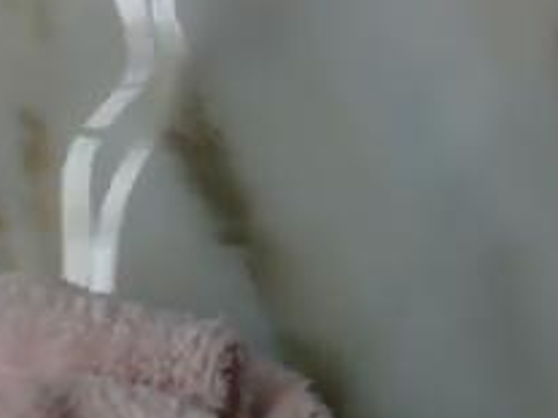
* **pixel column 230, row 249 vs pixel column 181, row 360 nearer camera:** pixel column 181, row 360
